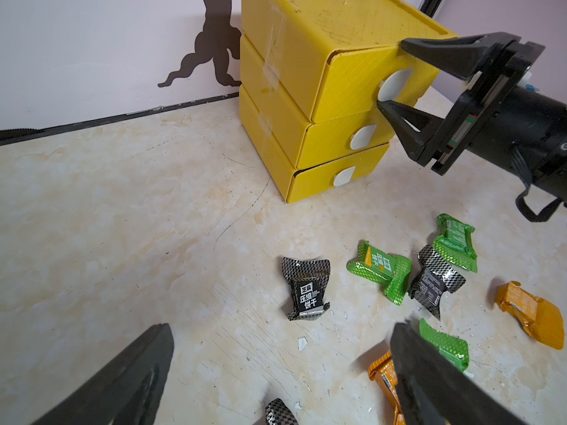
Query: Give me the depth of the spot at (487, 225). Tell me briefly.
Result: The depth of the spot at (487, 225) is 443 mm.
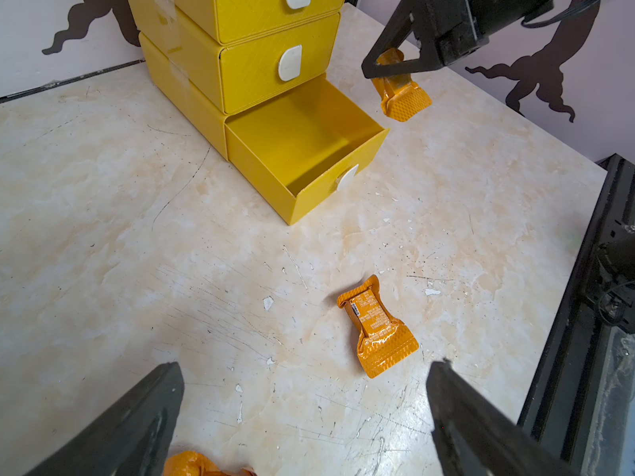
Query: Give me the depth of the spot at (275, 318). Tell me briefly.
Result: The depth of the spot at (275, 318) is 286 mm.
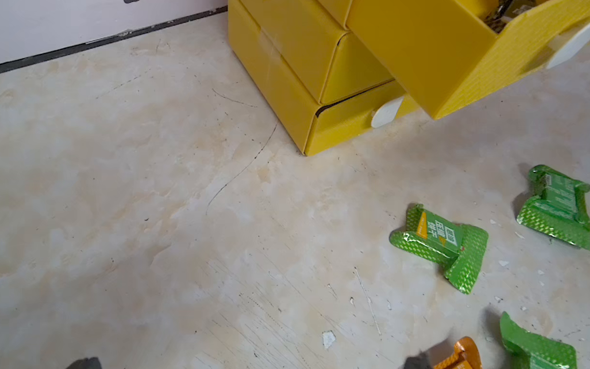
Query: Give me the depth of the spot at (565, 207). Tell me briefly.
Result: The depth of the spot at (565, 207) is 389 mm.
